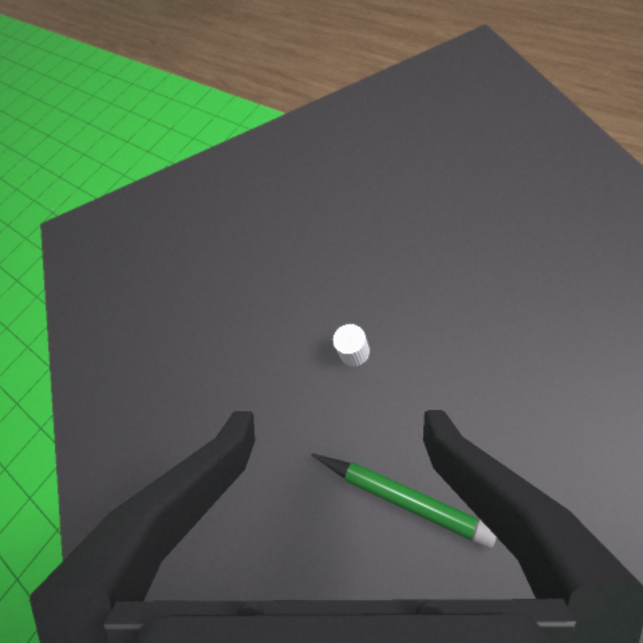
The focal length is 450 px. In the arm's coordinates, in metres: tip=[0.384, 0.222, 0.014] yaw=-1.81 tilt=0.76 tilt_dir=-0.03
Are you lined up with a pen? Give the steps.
Pen: pixel (411, 500)
Spot straight below the gripper: (366, 460)
Error right in the picture ~ 0.023 m
Error up in the picture ~ -0.021 m
Picture right, in the arm's axes = (cos(yaw), sin(yaw)) = (cos(-1.81), sin(-1.81)) = (-0.237, -0.972)
Picture up, in the arm's axes = (-sin(yaw), cos(yaw)) = (0.972, -0.237)
Move = error right * picture right + error up * picture up = 0.023 * (-0.237, -0.972) + (-0.021) * (0.972, -0.237) = (-0.026, -0.017) m
Target = tip + move = (0.384, 0.222) + (-0.026, -0.017) = (0.358, 0.205) m
Distance to move = sqrt((-0.026)**2 + (-0.017)**2) = 0.031 m
Lined up (within 0.02 m)? 0.031 >= 0.02, so no
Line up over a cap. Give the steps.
Cap: pixel (351, 344)
Spot straight below the gripper: (366, 460)
Error right in the picture ~ -0.004 m
Error up in the picture ~ 0.059 m
Picture right, in the arm's axes = (cos(yaw), sin(yaw)) = (cos(-1.81), sin(-1.81)) = (-0.237, -0.972)
Picture up, in the arm's axes = (-sin(yaw), cos(yaw)) = (0.972, -0.237)
Move = error right * picture right + error up * picture up = -0.004 * (-0.237, -0.972) + 0.059 * (0.972, -0.237) = (0.058, -0.010) m
Target = tip + move = (0.384, 0.222) + (0.058, -0.010) = (0.442, 0.212) m
Distance to move = sqrt(0.058**2 + (-0.010)**2) = 0.059 m
Lined up before the move (within 0.02 m)? 0.059 >= 0.02, so no
